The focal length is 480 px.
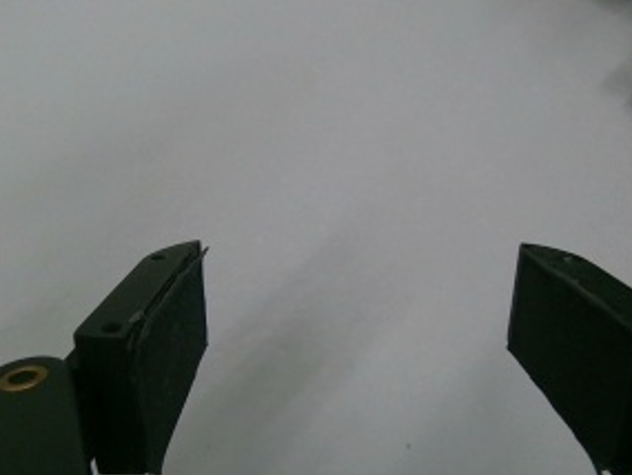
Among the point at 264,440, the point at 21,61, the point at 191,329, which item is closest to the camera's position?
the point at 191,329

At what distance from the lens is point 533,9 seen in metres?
0.244

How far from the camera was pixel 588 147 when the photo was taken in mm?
208

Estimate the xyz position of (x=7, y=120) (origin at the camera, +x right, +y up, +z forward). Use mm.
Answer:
(-109, 41, 171)

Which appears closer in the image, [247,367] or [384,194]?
[247,367]

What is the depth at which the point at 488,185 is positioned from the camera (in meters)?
0.190

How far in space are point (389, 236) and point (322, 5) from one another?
0.386ft

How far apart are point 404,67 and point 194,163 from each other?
0.102 meters

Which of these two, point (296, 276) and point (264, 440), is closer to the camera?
point (264, 440)

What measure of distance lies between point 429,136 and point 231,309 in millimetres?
106

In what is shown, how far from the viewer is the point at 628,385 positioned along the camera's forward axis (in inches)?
2.76

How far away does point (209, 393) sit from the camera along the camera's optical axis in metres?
0.141

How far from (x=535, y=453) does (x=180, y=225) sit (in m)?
0.136

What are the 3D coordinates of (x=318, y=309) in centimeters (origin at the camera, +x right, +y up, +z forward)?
(0.1, -2.4, 15.8)

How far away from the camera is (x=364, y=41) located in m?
0.215

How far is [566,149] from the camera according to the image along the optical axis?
0.205m

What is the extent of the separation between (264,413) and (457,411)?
2.38 inches

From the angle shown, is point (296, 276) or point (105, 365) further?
point (296, 276)

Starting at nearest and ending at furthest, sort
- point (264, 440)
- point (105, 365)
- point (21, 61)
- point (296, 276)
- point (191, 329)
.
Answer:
point (105, 365) < point (191, 329) < point (264, 440) < point (296, 276) < point (21, 61)

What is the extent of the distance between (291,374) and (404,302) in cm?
4.5

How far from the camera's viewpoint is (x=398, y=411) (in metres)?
0.147

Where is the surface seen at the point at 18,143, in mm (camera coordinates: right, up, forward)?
(-104, 33, 168)

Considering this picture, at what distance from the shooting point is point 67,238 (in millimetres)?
156
